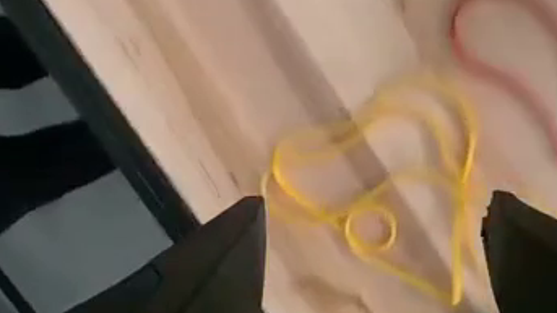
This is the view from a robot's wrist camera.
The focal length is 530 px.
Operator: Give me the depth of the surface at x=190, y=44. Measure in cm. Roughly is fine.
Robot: Approx. 23 centimetres
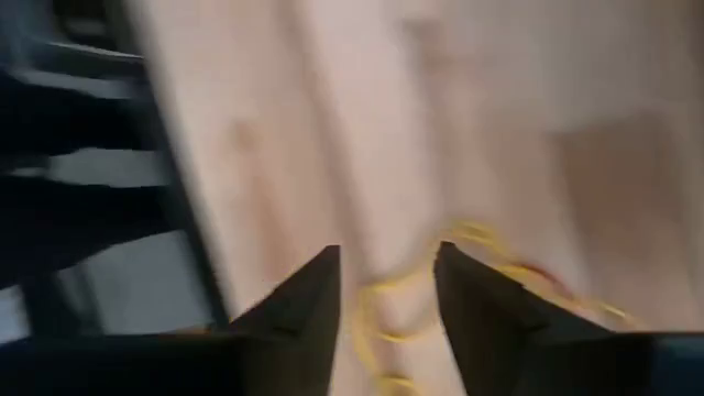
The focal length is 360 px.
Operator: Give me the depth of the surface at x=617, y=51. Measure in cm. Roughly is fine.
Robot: Approx. 14 centimetres
